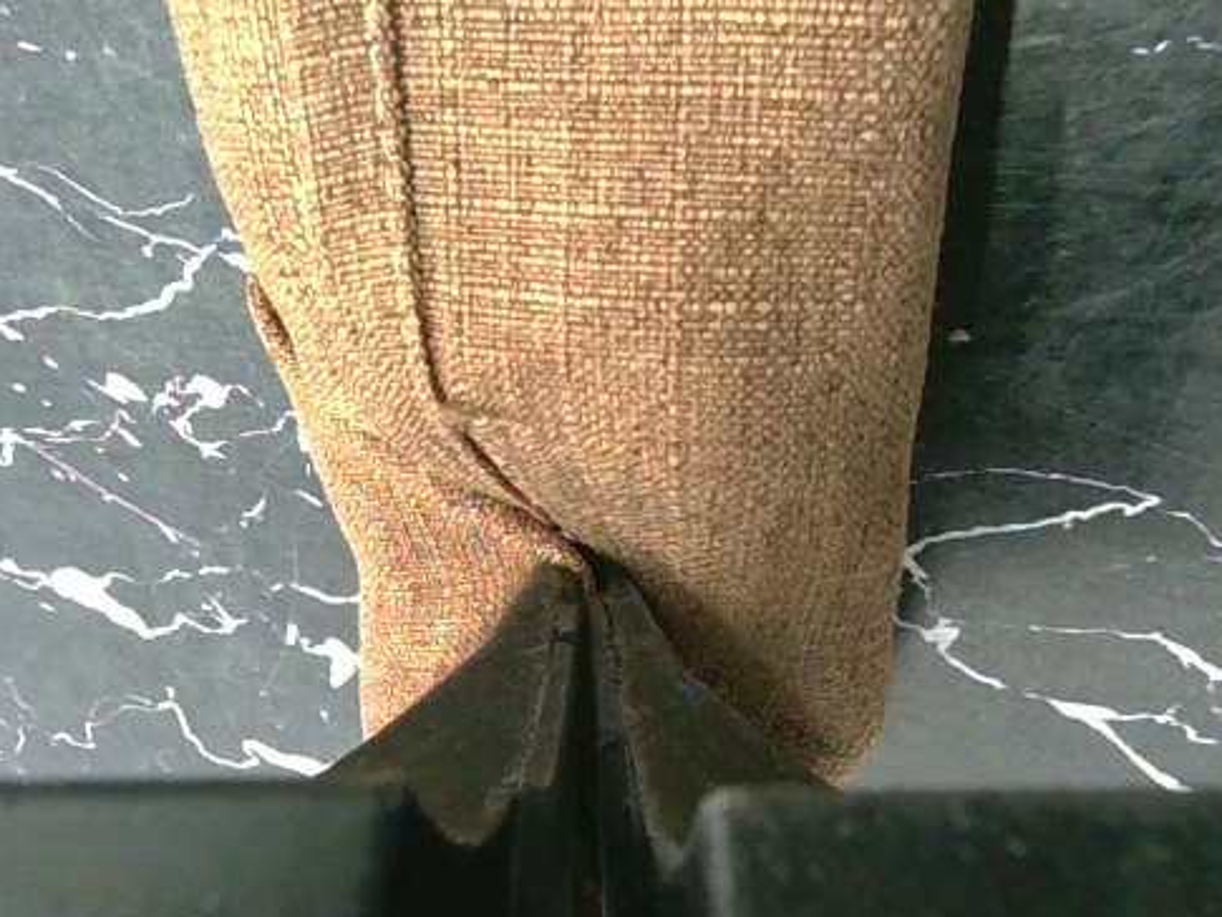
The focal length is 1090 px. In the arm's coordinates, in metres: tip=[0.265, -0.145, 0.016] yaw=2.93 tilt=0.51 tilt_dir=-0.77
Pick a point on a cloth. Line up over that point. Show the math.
Cloth: at (573, 59)
Where the gripper would land: (608, 551)
Gap right in the picture ≈ 0.007 m, ignoring height (the point only appears left of the landing spot because of the viewpoint)
Gap up in the picture ≈ 0.074 m
Picture right, in the arm's axes = (cos(yaw), sin(yaw)) = (cos(2.93), sin(2.93)) = (-0.978, 0.210)
Picture up, in the arm's axes = (-sin(yaw), cos(yaw)) = (-0.210, -0.978)
Move = gap right * picture right + gap up * picture up = 0.007 * (-0.978, 0.210) + 0.074 * (-0.210, -0.978) = (-0.022, -0.071) m
Goal = tip + move = (0.265, -0.145) + (-0.022, -0.071) = (0.243, -0.216) m
Length of the move = sqrt((-0.022)^2 + (-0.071)^2) = 0.074 m
Already lined up (within 0.02 m)? 0.074 >= 0.02, so no
